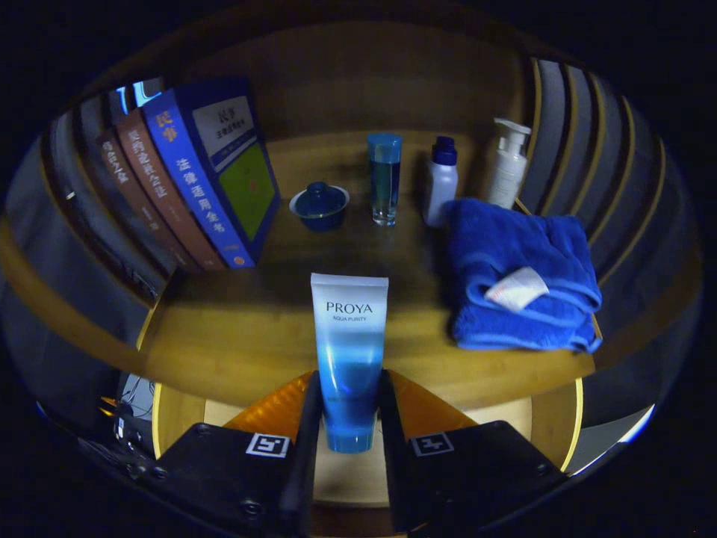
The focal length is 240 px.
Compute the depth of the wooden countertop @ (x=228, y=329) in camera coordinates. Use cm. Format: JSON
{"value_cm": 20.7}
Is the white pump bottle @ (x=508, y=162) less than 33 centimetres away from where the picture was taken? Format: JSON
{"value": true}
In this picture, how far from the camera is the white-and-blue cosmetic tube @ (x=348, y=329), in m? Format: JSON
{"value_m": 0.115}
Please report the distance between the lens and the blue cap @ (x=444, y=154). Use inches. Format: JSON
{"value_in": 7.7}
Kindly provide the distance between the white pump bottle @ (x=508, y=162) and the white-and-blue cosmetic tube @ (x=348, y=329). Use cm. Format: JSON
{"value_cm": 25.8}
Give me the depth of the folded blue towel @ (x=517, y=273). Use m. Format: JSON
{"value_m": 0.142}
